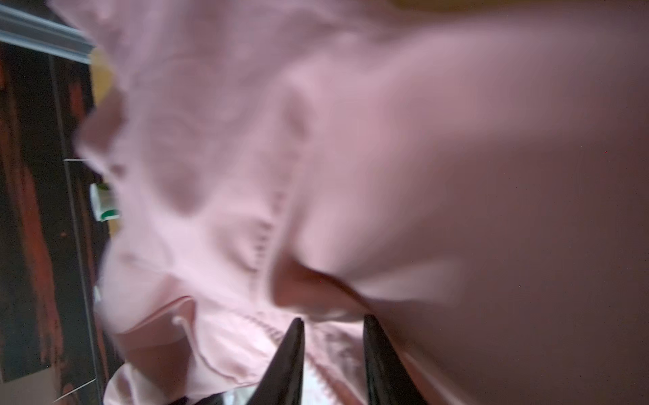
> Report the depth value at the point at x=85, y=325.
(a) 8.9 in
(b) 1.9 in
(c) 4.1 in
(d) 19.2 in
d
> Find the depth of the point at x=90, y=317.
(a) 9.1 in
(b) 41.2 in
(c) 87.6 in
(d) 19.4 in
d
> distance from camera to the point at x=287, y=137?
(a) 3.8 in
(b) 6.1 in
(c) 2.4 in
(d) 1.5 in
c
> Can you tell how far the point at x=254, y=193 is from the camera?
(a) 17.0 in
(b) 2.8 in
(c) 9.3 in
(d) 5.1 in
b
> What depth would a depth sensor at the camera report for the point at x=85, y=347?
(a) 36.2 in
(b) 19.4 in
b
